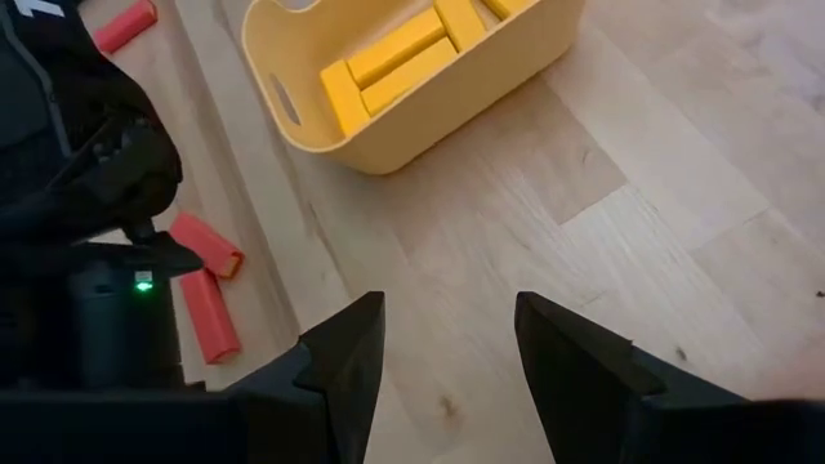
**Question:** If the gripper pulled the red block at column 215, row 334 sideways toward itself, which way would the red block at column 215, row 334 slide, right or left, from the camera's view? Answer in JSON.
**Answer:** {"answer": "right"}

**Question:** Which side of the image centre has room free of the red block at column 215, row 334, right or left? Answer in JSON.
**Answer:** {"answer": "right"}

